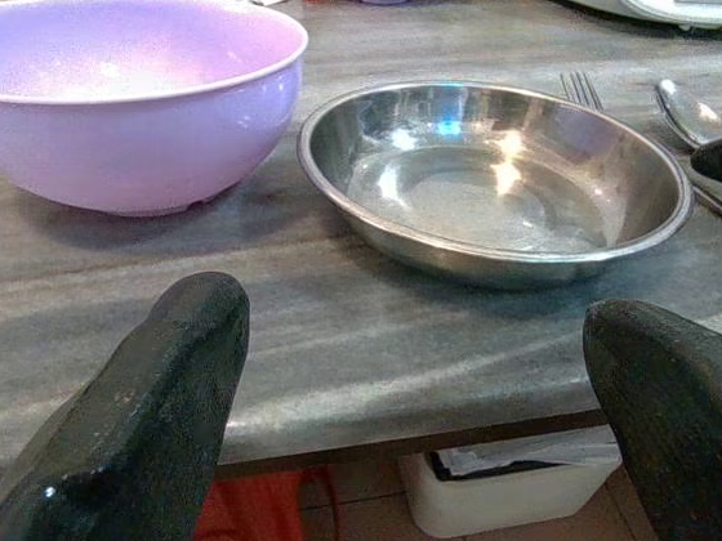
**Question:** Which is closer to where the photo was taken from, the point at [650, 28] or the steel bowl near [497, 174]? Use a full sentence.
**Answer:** Weighing the point at [650, 28] against the steel bowl near [497, 174] for camera distance, the nearer is the steel bowl near [497, 174].

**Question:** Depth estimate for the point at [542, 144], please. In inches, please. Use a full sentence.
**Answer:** The range from the camera to the point at [542, 144] is 9.9 in.

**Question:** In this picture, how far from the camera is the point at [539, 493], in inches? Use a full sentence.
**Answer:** The estimated depth of the point at [539, 493] from the camera is 30.0 in.

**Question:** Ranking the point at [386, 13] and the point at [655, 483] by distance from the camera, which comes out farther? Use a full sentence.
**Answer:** Comparing how far the point at [386, 13] and the point at [655, 483] are from the camera, the farther is the point at [386, 13].

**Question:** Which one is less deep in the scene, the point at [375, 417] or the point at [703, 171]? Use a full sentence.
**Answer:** Of the point at [703, 171] and the point at [375, 417], the one nearer the lens is the point at [375, 417].

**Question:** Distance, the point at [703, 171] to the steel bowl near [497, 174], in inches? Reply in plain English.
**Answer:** Straight-line distance, the point at [703, 171] to the steel bowl near [497, 174]: 4.1 in.

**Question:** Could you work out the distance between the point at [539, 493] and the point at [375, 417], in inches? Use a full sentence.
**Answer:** The real-world distance between the point at [539, 493] and the point at [375, 417] is approximately 28.4 in.

